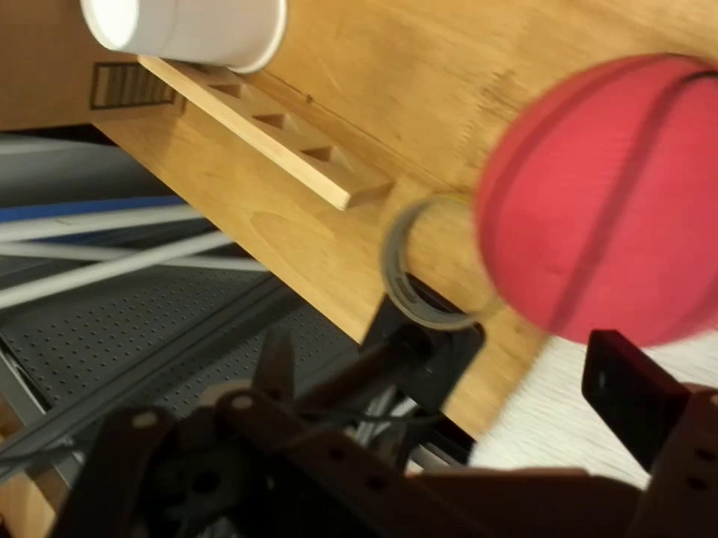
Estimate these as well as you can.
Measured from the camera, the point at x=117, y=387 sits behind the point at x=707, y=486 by 840 mm.
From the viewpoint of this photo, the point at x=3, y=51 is 333 mm away.
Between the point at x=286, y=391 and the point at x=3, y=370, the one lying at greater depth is the point at x=3, y=370.
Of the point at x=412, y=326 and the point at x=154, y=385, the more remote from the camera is the point at x=154, y=385.
